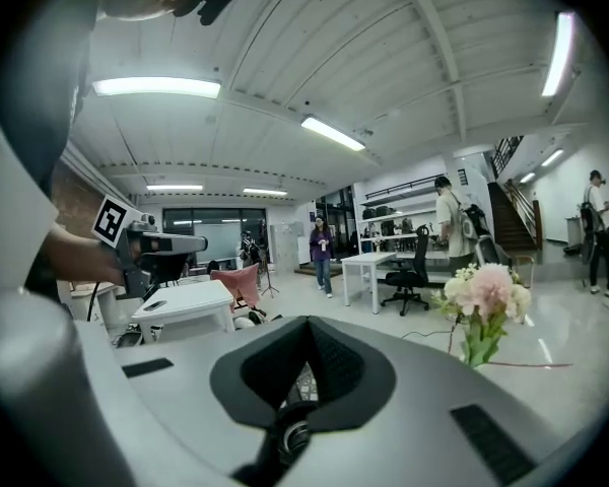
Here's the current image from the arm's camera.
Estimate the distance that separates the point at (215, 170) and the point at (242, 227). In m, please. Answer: I get 2.728 meters.
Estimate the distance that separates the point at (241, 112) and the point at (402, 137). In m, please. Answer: I get 2.825 meters.
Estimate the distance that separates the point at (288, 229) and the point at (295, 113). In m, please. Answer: I get 4.212 meters.
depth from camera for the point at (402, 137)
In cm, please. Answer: Close to 227.3 centimeters.
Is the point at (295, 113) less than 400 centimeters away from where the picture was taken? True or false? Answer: true
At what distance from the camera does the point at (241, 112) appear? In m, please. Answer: The depth is 1.585 meters.
